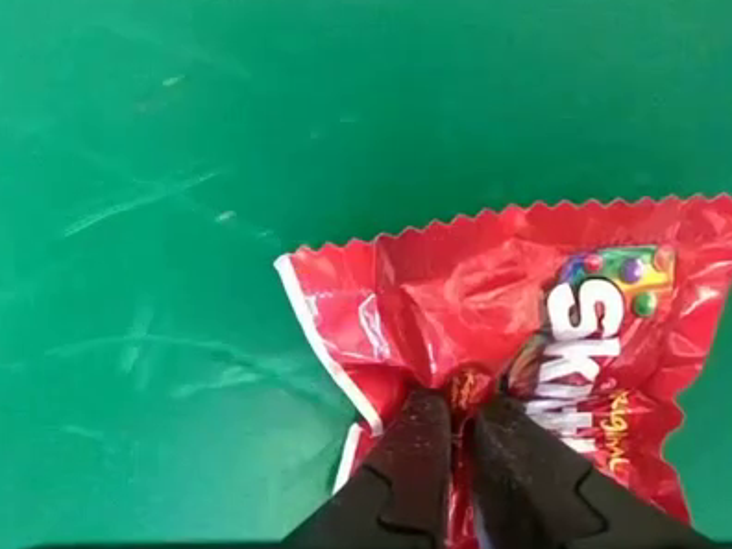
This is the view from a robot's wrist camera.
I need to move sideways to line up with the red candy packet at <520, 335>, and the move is 0.008 m to the right.
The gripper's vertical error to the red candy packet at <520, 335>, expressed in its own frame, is 0.021 m up.
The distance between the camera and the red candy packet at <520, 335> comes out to 0.091 m.
